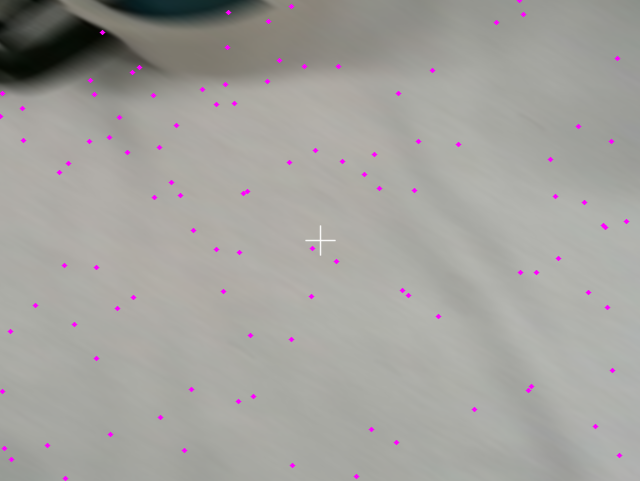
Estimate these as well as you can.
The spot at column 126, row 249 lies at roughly 270 mm from the camera.
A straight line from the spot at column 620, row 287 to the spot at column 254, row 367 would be 117 mm long.
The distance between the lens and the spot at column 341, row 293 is 269 mm.
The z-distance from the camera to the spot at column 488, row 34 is 264 mm.
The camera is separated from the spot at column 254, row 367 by 271 mm.
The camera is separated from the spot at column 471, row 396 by 270 mm.
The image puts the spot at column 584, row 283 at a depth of 267 mm.
